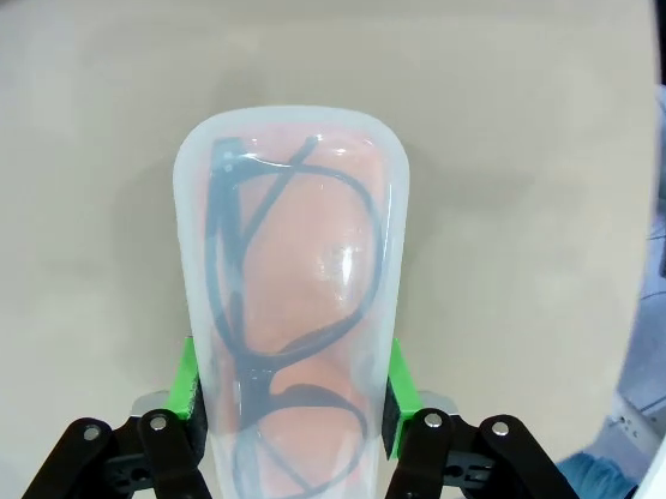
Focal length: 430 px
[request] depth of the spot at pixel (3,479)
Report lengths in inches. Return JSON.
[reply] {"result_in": 8.2}
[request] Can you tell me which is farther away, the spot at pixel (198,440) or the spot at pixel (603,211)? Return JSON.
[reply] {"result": "spot at pixel (603,211)"}
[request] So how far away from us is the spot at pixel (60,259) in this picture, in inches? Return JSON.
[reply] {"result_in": 6.5}
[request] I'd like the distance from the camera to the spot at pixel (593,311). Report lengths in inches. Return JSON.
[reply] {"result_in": 8.7}
